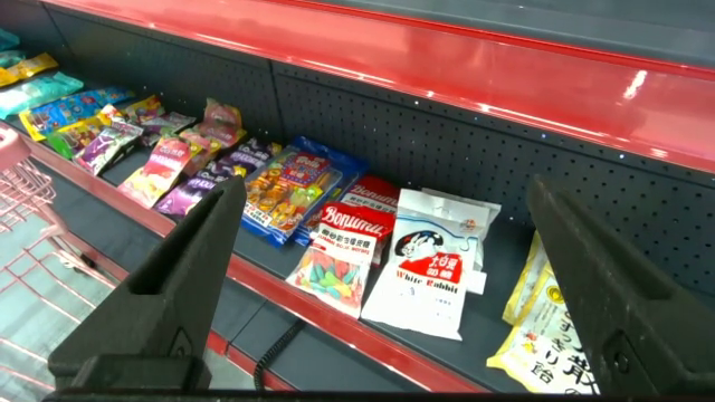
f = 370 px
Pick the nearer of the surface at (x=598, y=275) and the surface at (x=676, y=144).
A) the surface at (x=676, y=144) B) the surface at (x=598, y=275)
B) the surface at (x=598, y=275)
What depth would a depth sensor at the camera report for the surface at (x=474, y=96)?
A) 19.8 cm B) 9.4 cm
A) 19.8 cm
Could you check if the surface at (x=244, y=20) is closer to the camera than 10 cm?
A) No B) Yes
A) No
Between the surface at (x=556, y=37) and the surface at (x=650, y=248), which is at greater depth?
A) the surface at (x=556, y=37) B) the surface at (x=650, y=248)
B) the surface at (x=650, y=248)
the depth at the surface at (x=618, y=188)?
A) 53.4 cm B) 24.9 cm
A) 53.4 cm
